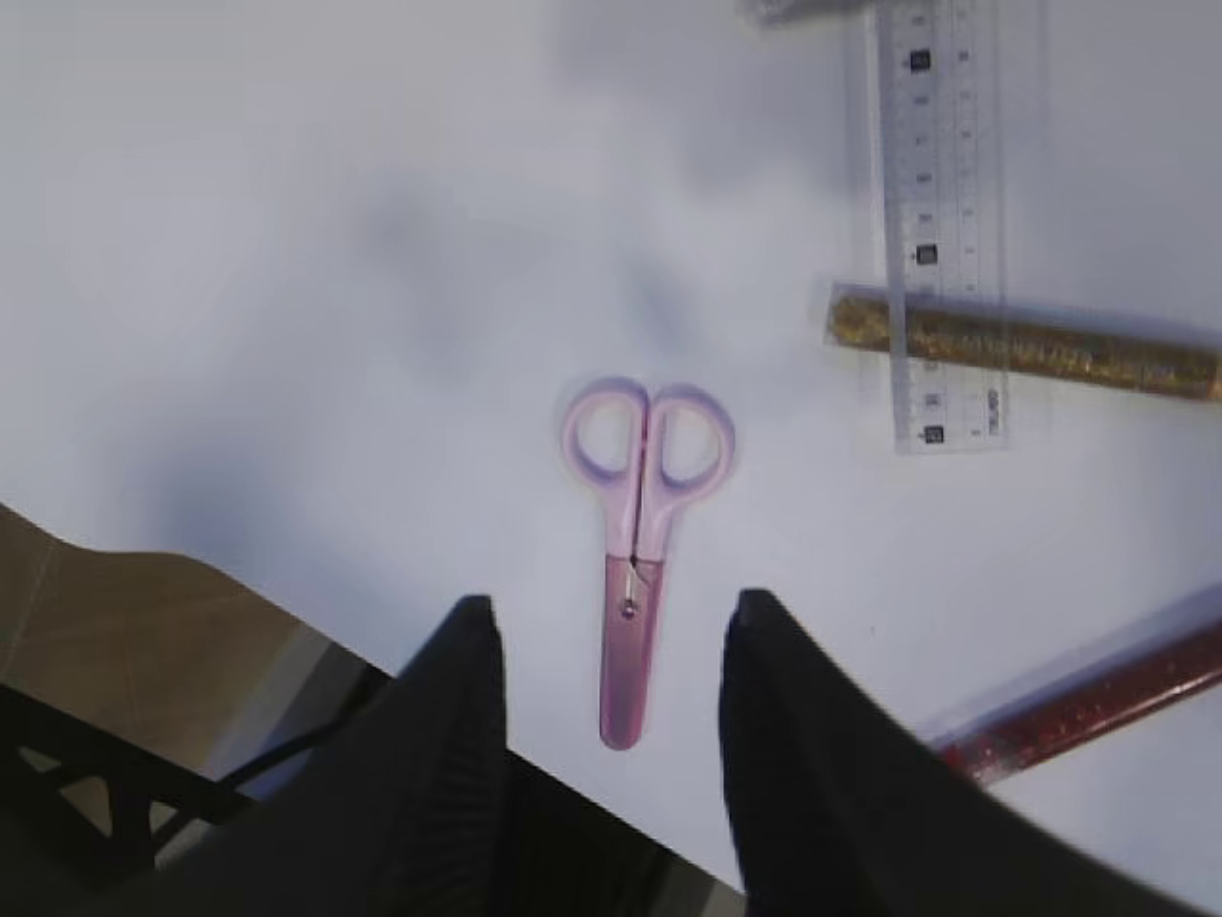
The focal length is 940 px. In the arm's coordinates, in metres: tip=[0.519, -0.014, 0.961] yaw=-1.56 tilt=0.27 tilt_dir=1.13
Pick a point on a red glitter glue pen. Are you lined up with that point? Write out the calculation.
Red glitter glue pen: at (1089, 696)
Spot straight below the gripper: (733, 335)
Error right in the picture ~ 0.108 m
Error up in the picture ~ -0.097 m
Picture right, in the arm's axes = (cos(yaw), sin(yaw)) = (cos(-1.56), sin(-1.56)) = (0.011, -1.000)
Picture up, in the arm's axes = (-sin(yaw), cos(yaw)) = (1.000, 0.011)
Move = error right * picture right + error up * picture up = 0.108 * (0.011, -1.000) + (-0.097) * (1.000, 0.011) = (-0.096, -0.109) m
Target = tip + move = (0.519, -0.014) + (-0.096, -0.109) = (0.423, -0.123) m
Length of the move = sqrt((-0.096)**2 + (-0.109)**2) = 0.145 m
Lined up (within 0.02 m)? 0.145 >= 0.02, so no
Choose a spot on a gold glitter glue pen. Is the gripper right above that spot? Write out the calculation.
Gold glitter glue pen: at (1022, 344)
Spot straight below the gripper: (733, 335)
Error right in the picture ~ 0.079 m
Error up in the picture ~ 0.003 m
Picture right, in the arm's axes = (cos(yaw), sin(yaw)) = (cos(-1.56), sin(-1.56)) = (0.011, -1.000)
Picture up, in the arm's axes = (-sin(yaw), cos(yaw)) = (1.000, 0.011)
Move = error right * picture right + error up * picture up = 0.079 * (0.011, -1.000) + 0.003 * (1.000, 0.011) = (0.004, -0.079) m
Target = tip + move = (0.519, -0.014) + (0.004, -0.079) = (0.523, -0.093) m
Length of the move = sqrt(0.004**2 + (-0.079)**2) = 0.079 m
Lined up (within 0.02 m)? 0.079 >= 0.02, so no
